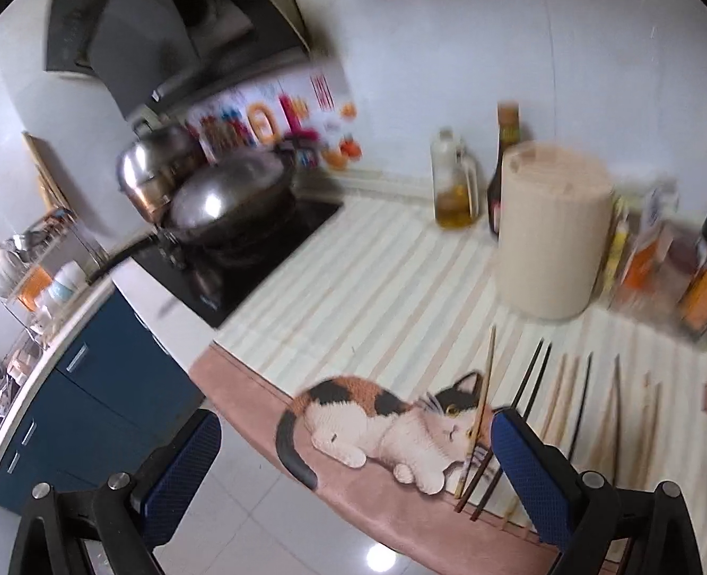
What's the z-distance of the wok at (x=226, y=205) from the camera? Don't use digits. Fifty-eight centimetres
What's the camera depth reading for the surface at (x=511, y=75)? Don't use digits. Thirty-six centimetres
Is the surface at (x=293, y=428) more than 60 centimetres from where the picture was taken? No
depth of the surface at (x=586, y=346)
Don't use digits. Thirty-three centimetres
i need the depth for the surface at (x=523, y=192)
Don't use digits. Thirty centimetres
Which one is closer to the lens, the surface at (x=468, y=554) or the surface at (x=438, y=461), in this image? The surface at (x=468, y=554)
